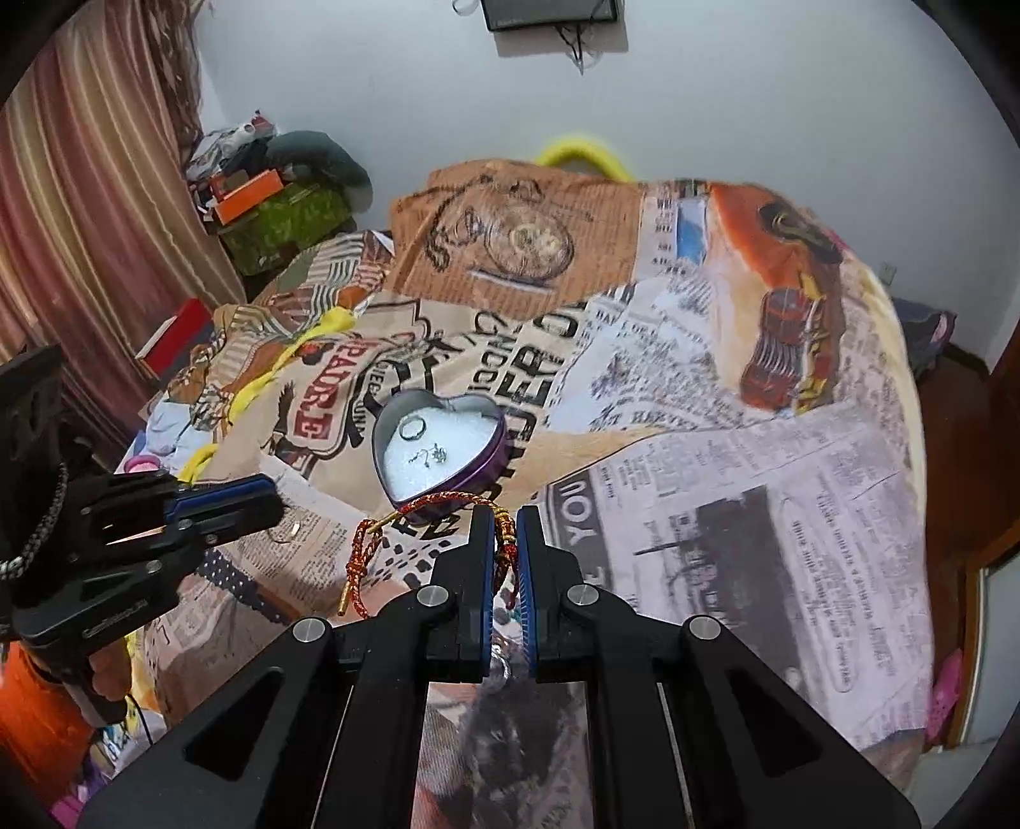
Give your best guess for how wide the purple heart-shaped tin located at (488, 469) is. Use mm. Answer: 101 millimeters
